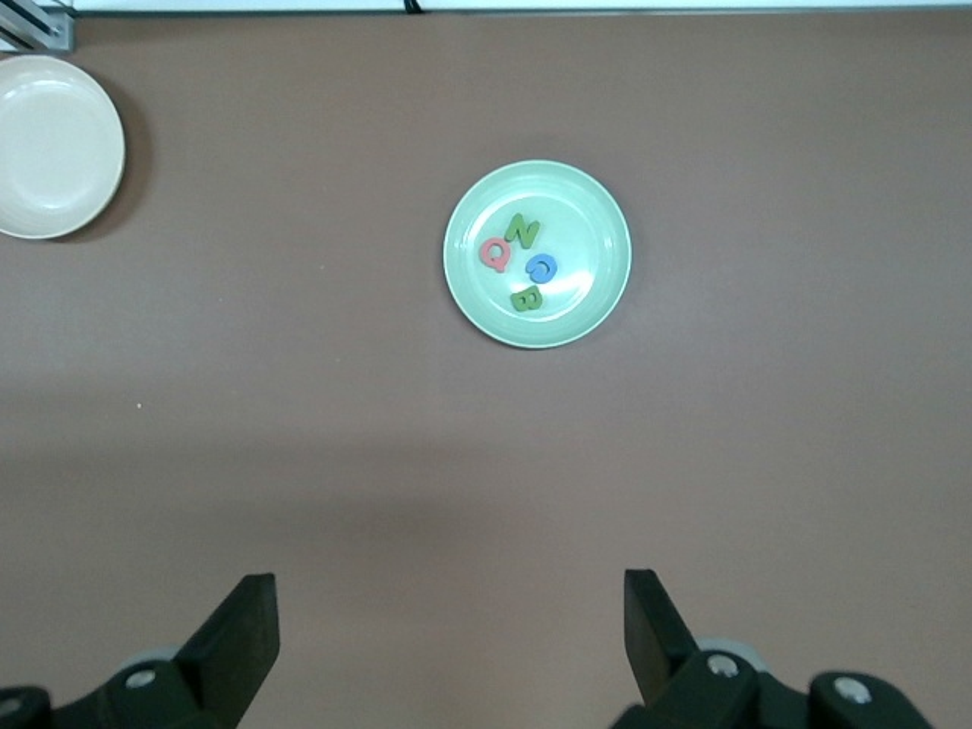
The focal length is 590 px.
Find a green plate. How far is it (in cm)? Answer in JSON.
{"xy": [535, 284], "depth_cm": 64.0}
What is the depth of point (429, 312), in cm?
65.2
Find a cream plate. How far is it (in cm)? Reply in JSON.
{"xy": [63, 137], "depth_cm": 66.1}
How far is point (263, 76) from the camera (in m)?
0.66
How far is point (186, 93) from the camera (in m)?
0.66
